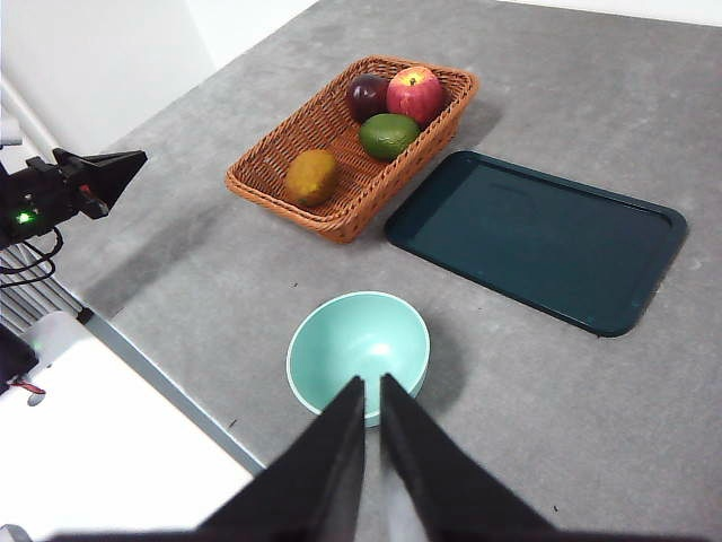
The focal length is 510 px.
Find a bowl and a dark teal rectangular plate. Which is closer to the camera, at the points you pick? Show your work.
Bowl: at (359, 349), depth ≈ 46.5 cm
Dark teal rectangular plate: at (536, 237), depth ≈ 51.3 cm
Comparison: 46.5 < 51.3
Closer to the camera: bowl
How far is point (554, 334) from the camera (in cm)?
44.5
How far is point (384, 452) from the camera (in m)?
0.113
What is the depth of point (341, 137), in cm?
68.2
